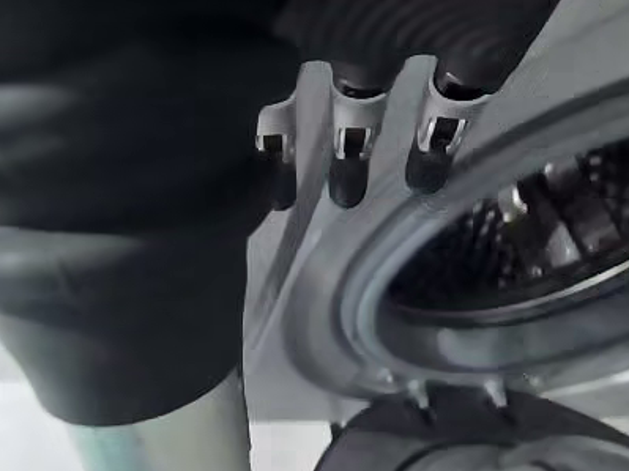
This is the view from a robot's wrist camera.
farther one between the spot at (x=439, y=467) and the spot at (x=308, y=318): the spot at (x=439, y=467)
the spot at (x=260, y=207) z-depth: 6.7 cm
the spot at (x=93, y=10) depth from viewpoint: 3.8 cm
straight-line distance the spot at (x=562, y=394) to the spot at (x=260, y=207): 59.0 cm
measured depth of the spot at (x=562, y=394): 54.6 cm
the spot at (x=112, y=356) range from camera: 6.2 cm
